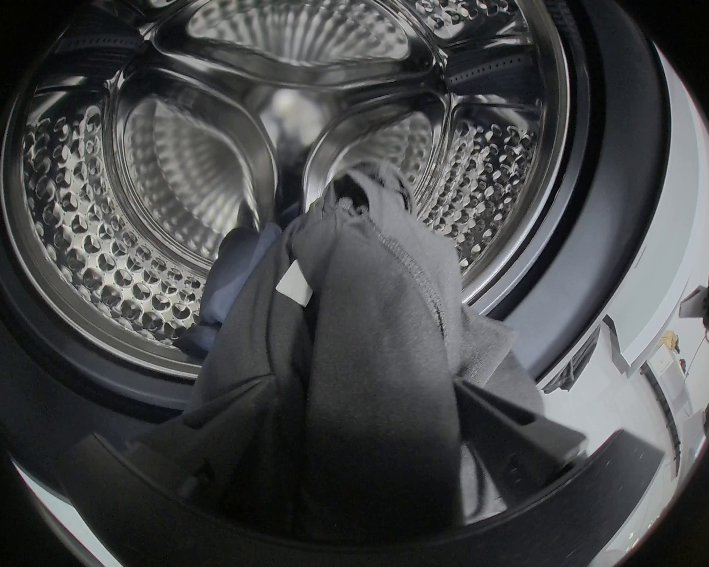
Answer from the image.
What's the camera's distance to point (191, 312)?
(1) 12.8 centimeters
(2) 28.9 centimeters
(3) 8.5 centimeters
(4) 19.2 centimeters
(4)
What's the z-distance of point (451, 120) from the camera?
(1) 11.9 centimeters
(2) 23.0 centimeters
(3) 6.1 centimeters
(2)
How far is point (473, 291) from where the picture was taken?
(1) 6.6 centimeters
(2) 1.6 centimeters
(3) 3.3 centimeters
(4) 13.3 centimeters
(4)
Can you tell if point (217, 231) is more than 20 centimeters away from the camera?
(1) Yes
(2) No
(1)
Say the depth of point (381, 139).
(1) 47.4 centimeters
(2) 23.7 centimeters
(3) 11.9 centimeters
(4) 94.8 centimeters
(2)
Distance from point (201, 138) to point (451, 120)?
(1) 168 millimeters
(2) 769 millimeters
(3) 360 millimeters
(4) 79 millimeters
(3)
